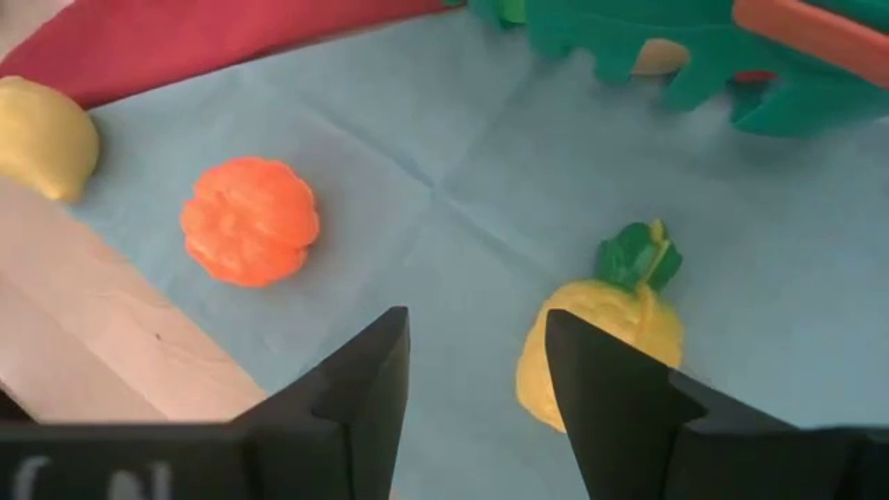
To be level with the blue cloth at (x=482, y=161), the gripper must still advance nine centimetres.
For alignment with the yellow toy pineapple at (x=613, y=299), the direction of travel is right.
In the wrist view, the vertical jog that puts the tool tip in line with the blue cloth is two centimetres up.
